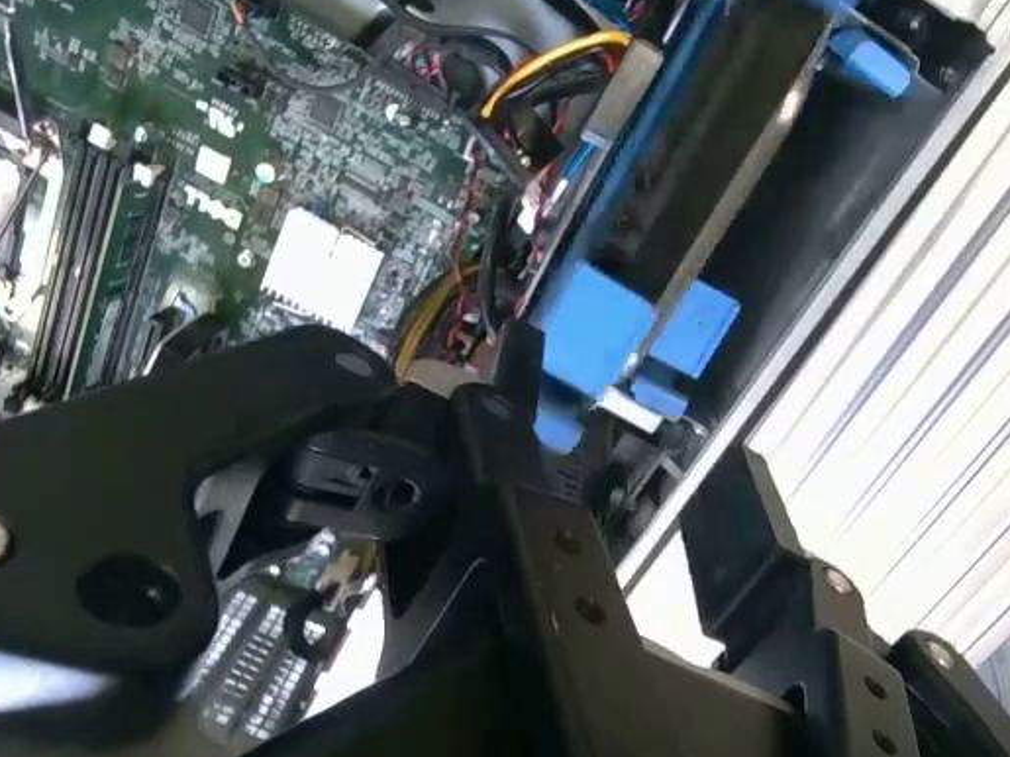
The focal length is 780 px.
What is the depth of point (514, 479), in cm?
9.8
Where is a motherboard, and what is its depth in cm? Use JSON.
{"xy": [257, 197], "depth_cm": 34.5}
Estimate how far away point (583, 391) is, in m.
0.21
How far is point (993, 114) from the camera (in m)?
0.34
